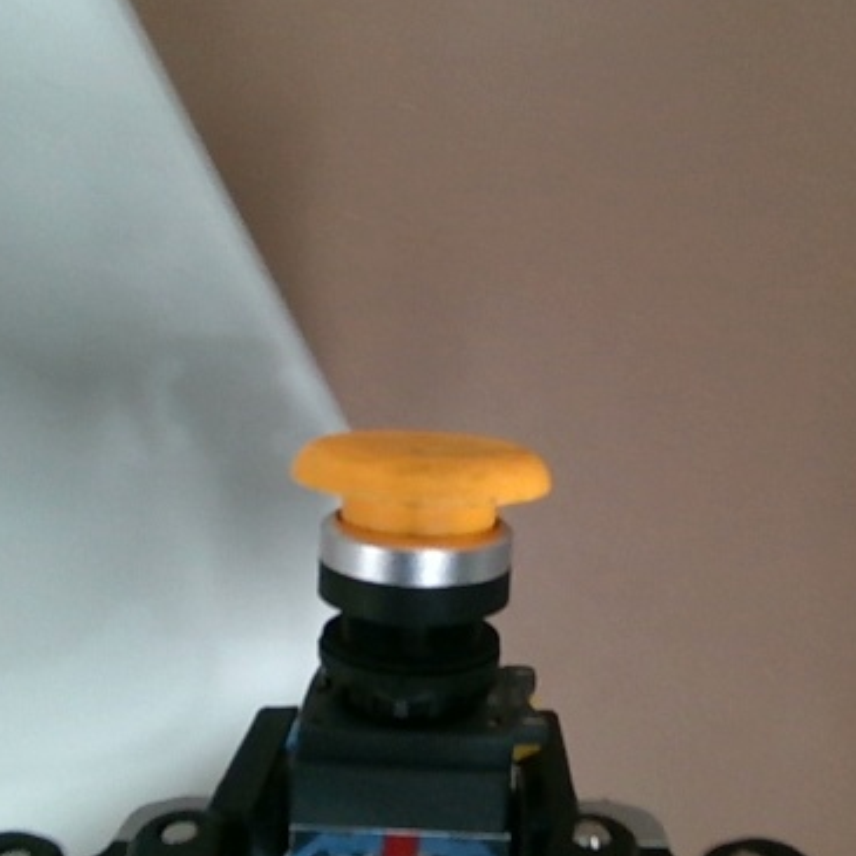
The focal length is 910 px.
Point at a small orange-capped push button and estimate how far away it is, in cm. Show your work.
Pixel: (406, 484)
Edges: (301, 484), (549, 484)
Size in pixels = 549 − 301 = 248 px
Actual size ≈ 4.0 cm
Depth = focal length × actual size ÷ size in pixels = 910 × 4.0 ÷ 248 = 14.7 cm
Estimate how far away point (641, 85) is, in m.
0.472
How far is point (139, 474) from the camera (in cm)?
39.5
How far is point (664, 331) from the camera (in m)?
0.478
